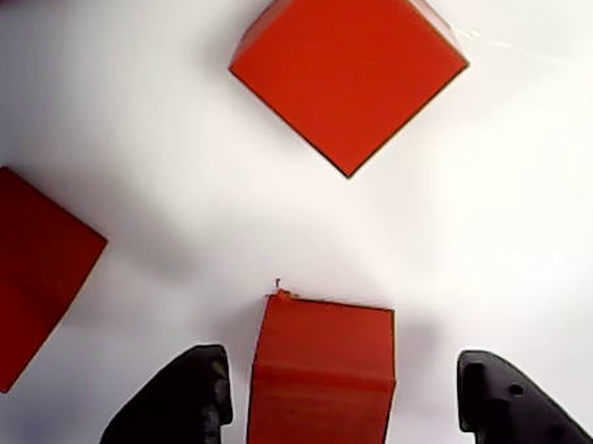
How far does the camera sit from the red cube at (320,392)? 10.2 centimeters
